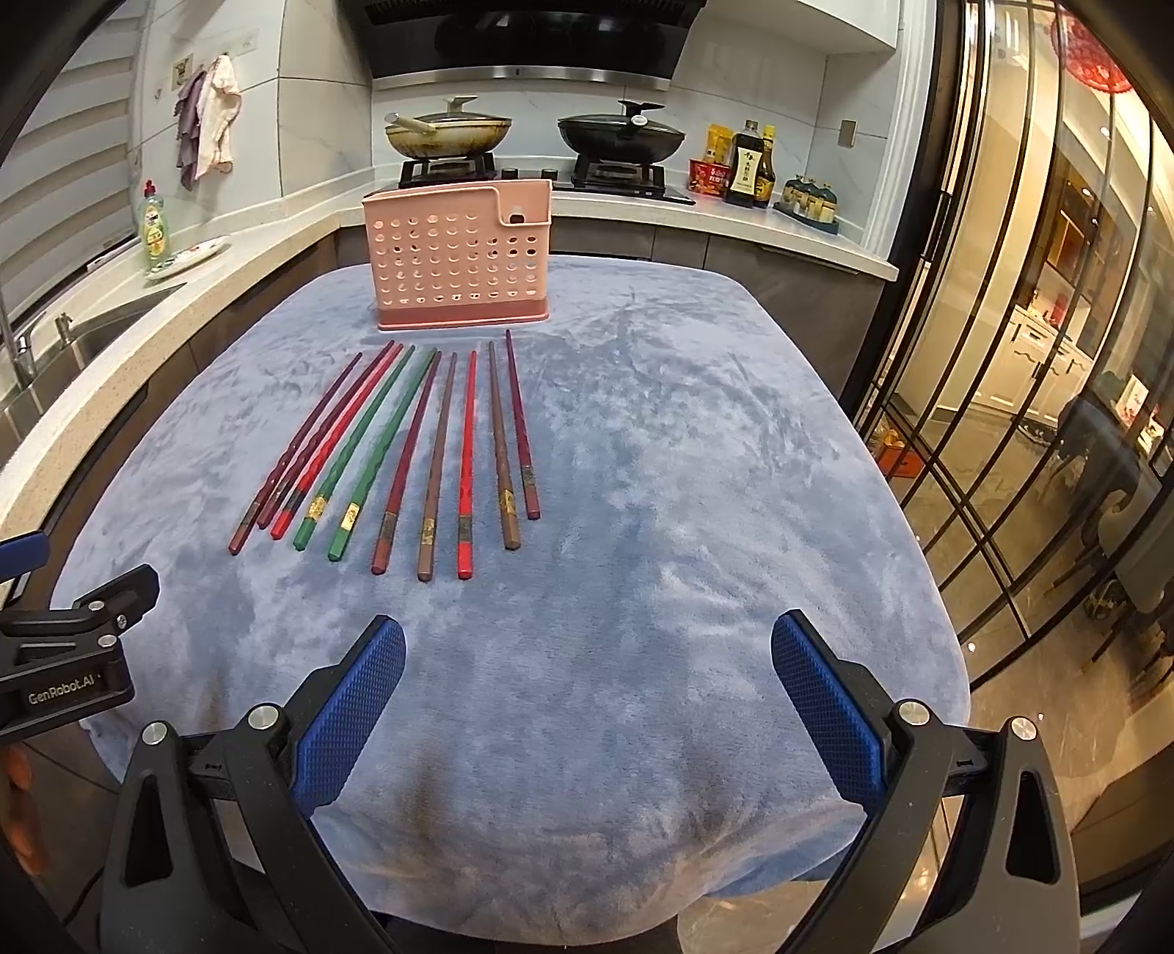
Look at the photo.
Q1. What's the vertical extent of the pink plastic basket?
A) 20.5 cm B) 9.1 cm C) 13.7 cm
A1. C

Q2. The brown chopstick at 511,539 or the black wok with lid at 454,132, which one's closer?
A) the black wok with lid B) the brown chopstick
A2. B

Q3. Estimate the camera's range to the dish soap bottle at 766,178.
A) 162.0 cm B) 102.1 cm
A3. B

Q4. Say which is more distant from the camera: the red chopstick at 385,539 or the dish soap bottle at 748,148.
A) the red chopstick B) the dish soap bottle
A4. B

